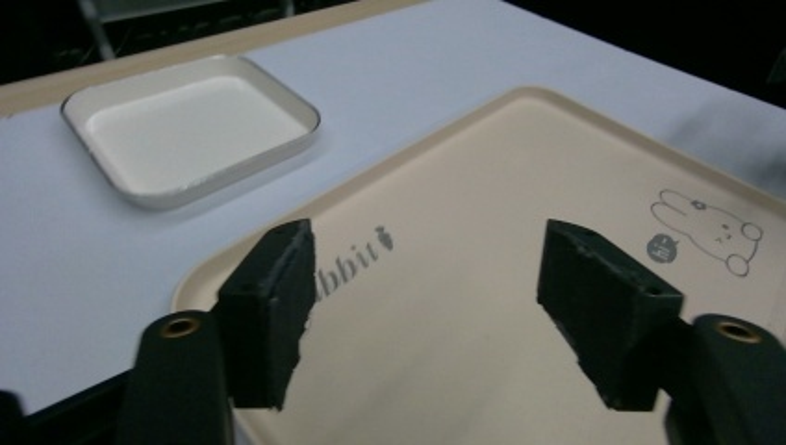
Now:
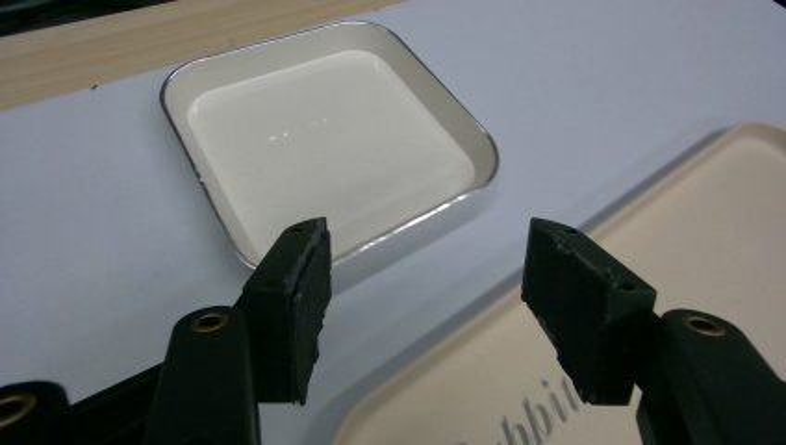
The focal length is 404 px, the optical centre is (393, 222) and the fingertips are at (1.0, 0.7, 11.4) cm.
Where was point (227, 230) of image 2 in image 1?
[111, 183]
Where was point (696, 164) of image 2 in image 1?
[479, 113]
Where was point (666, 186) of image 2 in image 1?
[455, 128]
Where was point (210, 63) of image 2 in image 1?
[102, 89]
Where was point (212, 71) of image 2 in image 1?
[104, 94]
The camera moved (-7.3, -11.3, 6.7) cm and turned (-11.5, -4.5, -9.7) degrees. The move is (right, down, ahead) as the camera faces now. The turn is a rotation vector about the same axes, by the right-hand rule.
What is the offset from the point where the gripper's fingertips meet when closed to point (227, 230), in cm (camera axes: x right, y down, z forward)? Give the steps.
Match in image 1: (111, 183)
Lens distortion: small
Without the rotation = (111, 183) rotated by (11.5, 4.5, 9.7) degrees = (160, 57)
Shift in y = 57 - 230 = -173 px
Pixels from centre = 57 - 222 = -165 px
Depth = (focal length * move down - pixels from centre * move ahead) / shift = (404 * (-11.3) - (-165) * 6.7) / (-173) = (-4565.2 - (-1105.5)) / (-173) = -3459.7 / (-173) = 20.0 cm
Right of the camera = (x - centre x) * depth / focal length = (227 - 393) * 20.0 / 404 = -8.2 cm
Down from the camera = (y - centre y) * depth / focal length = (230 - 222) * 20.0 / 404 = 0.4 cm
Offset = (right, down, depth) - fingertips = (-8.2, 0.4, 20.0) - (1.0, 0.7, 11.4) = (-9.2, -0.3, 8.6) cm
Between the fingers? no
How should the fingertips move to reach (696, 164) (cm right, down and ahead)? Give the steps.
Match in image 1: (479, 113)
Lens distortion: small
Without the rotation = (479, 113) rotated by (11.5, 4.5, 9.7) degrees = (547, 38)
Shift in x = 547 - 696 = -149 px
Pixels from centre = 547 - 393 = 154 px
Depth = (focal length * move right - pixels from centre * move ahead) / shift = (404 * (-7.3) - 154 * 6.7) / (-149) = (-2949.2 - 1031.8) / (-149) = -3981 / (-149) = 26.7 cm
Right of the camera: about 20.3 cm
Down from the camera: about -3.9 cm
Offset = (right, down, depth) - fingertips = (20.3, -3.9, 26.7) - (1.0, 0.7, 11.4) = (19.3, -4.6, 15.3) cm
Between the fingers? no
